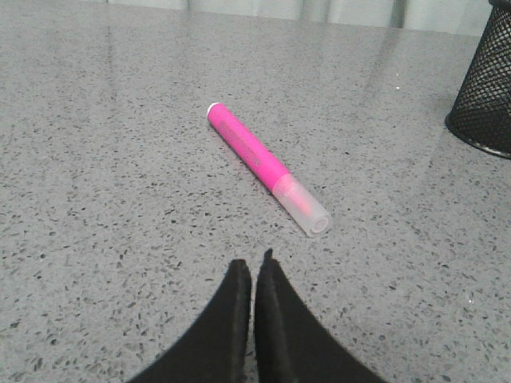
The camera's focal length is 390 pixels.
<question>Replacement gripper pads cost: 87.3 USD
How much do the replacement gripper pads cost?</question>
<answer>87.3 USD</answer>
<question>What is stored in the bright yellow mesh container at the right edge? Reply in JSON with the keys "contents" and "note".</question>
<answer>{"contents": null, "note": "The mesh container is black, not yellow, and its contents can't be seen."}</answer>
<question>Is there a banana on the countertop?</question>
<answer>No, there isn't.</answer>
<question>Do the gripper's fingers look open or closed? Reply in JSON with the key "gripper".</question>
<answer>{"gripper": "closed or nearly closed"}</answer>
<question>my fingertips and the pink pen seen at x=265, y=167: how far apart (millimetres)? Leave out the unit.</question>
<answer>117</answer>
